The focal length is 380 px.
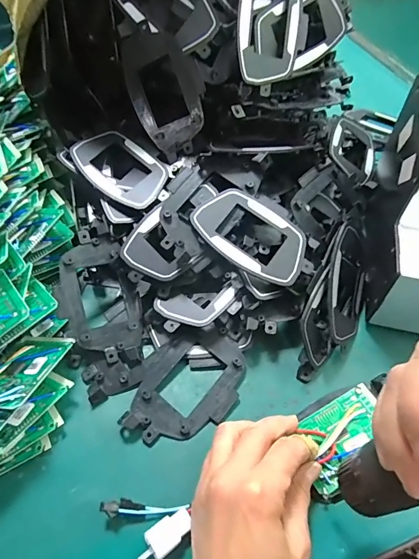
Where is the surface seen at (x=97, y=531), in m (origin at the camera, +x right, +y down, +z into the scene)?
(-0.075, 0.170, 0.258)

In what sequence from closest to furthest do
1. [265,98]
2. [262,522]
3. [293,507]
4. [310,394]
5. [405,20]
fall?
[262,522] < [293,507] < [310,394] < [265,98] < [405,20]

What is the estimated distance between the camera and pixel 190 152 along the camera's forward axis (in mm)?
374

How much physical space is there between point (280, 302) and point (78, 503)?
0.21 metres

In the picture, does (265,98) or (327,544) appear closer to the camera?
(327,544)

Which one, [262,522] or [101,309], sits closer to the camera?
[262,522]

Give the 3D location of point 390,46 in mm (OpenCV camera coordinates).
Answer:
(494, -635, 1048)

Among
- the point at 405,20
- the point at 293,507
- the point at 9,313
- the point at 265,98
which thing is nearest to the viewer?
the point at 293,507

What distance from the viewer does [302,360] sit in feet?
1.02

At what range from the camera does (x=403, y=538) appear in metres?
0.26

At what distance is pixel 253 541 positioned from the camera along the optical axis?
0.675 ft

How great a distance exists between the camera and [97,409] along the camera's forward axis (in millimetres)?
309

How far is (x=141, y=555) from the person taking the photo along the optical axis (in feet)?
0.81

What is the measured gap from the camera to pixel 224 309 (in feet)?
1.08

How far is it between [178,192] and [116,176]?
70mm

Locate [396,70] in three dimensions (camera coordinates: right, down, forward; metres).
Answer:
(0.316, -0.352, 0.649)

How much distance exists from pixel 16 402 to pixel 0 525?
8.6cm

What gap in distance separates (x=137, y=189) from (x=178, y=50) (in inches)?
5.04

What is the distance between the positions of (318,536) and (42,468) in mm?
201

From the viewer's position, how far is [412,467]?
0.15 metres

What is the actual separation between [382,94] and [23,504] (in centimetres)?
67.8

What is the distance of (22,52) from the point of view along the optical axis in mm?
370

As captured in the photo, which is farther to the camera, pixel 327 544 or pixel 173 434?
pixel 173 434
